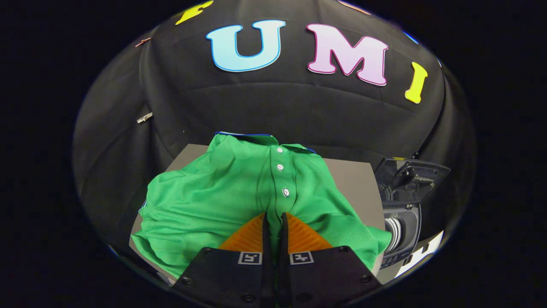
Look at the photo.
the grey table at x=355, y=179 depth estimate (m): 0.191
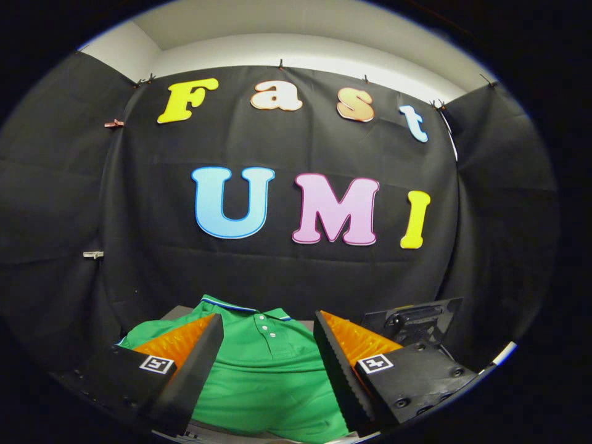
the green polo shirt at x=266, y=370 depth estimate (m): 0.140
